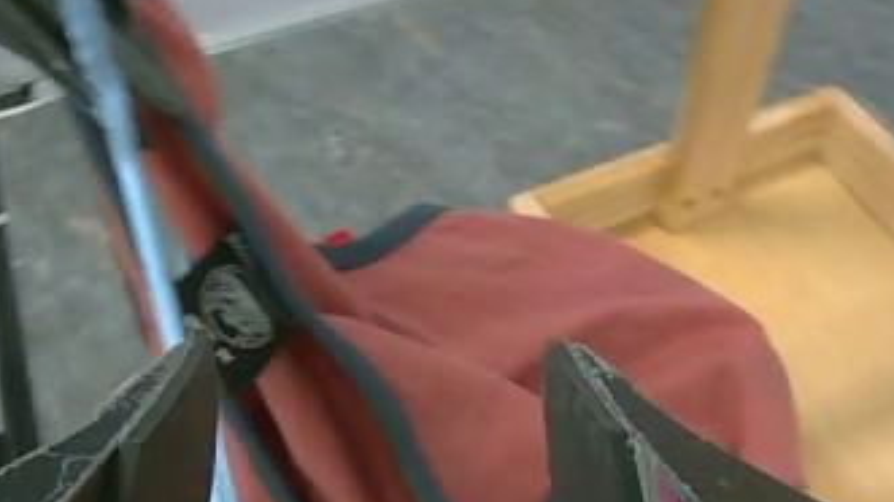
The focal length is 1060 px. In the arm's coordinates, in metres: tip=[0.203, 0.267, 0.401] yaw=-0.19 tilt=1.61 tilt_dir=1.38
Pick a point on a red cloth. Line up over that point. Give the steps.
Red cloth: pixel (395, 414)
Spot straight below the gripper: below the picture
Gap right in the picture ≈ -0.003 m
Gap up in the picture ≈ 0.115 m
Picture right, in the arm's axes = (cos(yaw), sin(yaw)) = (cos(-0.19), sin(-0.19)) = (0.982, -0.189)
Picture up, in the arm's axes = (-sin(yaw), cos(yaw)) = (0.189, 0.982)
Move = gap right × picture right + gap up × picture up = -0.003 × (0.982, -0.189) + 0.115 × (0.189, 0.982) = (0.019, 0.113) m
Goal = tip + move = (0.203, 0.267) + (0.019, 0.113) = (0.222, 0.380) m
Length of the move = √(0.019² + 0.113²) = 0.115 m
Lined up already (within 0.02 m)? 0.115 ≥ 0.02, so no
